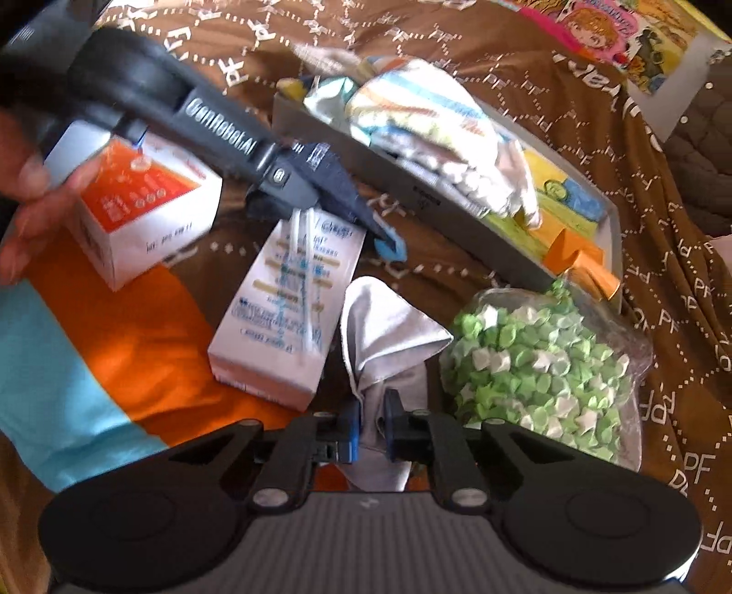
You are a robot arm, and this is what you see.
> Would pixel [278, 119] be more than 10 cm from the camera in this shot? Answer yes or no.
yes
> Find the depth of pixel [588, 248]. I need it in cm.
around 24.3 cm
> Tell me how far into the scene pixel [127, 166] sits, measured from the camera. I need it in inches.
around 5.3 in
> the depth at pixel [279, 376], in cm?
around 14.4 cm
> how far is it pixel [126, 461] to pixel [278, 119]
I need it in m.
around 0.291 m
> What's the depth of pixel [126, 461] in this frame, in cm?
around 11.1 cm
